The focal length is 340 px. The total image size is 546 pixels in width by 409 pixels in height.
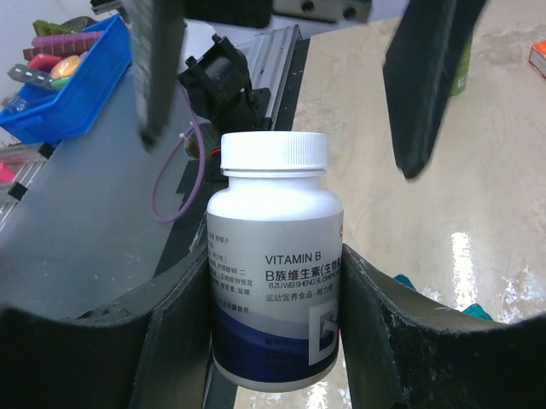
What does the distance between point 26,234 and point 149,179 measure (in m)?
0.251

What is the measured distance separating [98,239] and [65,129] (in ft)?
1.051

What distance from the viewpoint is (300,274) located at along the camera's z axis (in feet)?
0.344

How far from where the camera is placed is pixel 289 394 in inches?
12.48

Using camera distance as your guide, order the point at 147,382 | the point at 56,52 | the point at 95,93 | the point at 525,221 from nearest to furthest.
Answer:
the point at 147,382, the point at 525,221, the point at 95,93, the point at 56,52

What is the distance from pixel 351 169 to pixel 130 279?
329 millimetres

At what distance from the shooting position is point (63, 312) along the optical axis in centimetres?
45.7

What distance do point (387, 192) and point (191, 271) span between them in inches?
13.33

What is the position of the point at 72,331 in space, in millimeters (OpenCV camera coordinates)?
(-28, 16, 44)

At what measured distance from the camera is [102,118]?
721 mm

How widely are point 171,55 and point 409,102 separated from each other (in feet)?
0.280

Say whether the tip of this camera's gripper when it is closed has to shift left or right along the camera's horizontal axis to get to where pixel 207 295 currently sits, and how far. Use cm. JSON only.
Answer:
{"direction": "left", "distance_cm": 2.5}

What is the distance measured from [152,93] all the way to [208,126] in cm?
44.1

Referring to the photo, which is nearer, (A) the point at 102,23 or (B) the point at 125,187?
(B) the point at 125,187

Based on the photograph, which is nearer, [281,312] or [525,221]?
[281,312]

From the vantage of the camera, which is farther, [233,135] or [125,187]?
[125,187]

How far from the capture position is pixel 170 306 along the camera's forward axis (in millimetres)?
80

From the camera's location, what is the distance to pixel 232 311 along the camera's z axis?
0.110 metres

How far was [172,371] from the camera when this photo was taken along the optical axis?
0.083m

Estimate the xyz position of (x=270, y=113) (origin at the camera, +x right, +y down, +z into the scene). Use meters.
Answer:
(-0.015, -0.157, 0.548)

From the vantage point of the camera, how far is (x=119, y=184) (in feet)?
1.883

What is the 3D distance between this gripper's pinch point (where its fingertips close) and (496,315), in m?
0.256

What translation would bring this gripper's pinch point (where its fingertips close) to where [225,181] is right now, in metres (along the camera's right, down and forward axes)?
(-0.078, -0.060, 0.344)

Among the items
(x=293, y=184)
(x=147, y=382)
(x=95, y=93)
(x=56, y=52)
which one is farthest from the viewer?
(x=56, y=52)

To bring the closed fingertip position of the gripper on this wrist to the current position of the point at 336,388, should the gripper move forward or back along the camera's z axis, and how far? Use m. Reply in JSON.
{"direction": "forward", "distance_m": 0.157}

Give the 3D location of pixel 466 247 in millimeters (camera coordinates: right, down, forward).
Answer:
(189, 38, 338)

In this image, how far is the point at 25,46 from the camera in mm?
930
